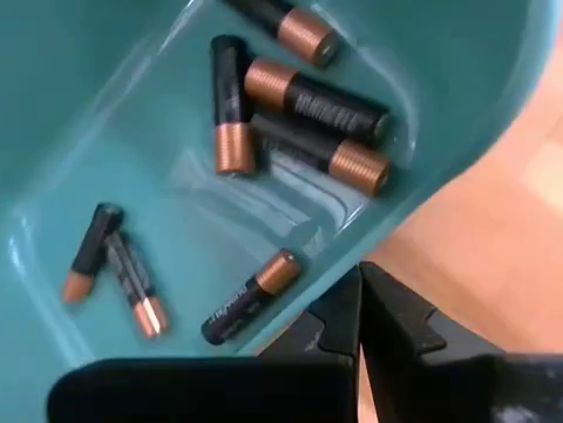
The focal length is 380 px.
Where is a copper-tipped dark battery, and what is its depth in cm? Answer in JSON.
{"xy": [278, 274], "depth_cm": 12.7}
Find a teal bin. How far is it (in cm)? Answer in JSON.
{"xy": [77, 105], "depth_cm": 15.6}
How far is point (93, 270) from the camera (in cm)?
15.6
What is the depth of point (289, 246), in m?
0.132
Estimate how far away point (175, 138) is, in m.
0.147
